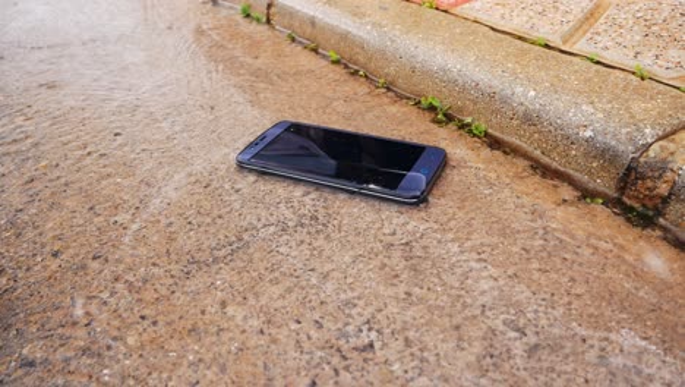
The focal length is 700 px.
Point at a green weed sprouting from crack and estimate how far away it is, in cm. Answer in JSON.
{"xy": [450, 118], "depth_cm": 58.0}
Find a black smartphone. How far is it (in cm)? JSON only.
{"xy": [346, 160], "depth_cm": 50.5}
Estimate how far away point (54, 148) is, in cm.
54.0
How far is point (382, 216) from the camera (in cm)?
47.2
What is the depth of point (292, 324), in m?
0.402
